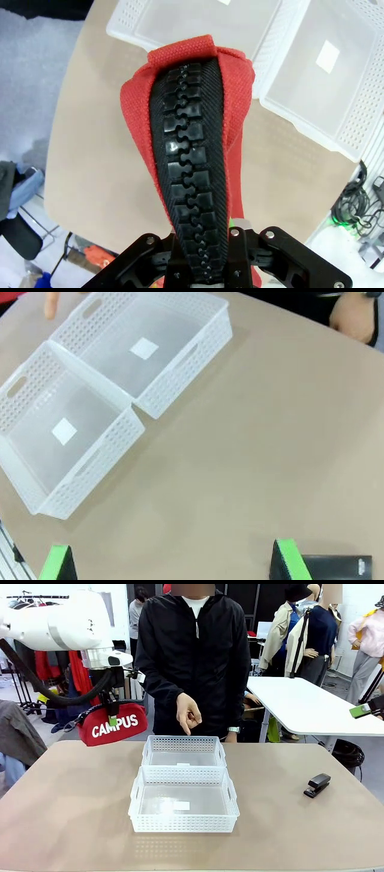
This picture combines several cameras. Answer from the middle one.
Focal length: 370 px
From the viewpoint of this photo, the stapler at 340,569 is 359 millimeters away.
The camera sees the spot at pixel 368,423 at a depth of 457 millimeters.
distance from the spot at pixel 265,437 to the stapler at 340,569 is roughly 207 millimeters
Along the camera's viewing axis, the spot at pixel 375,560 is 378 millimeters out.
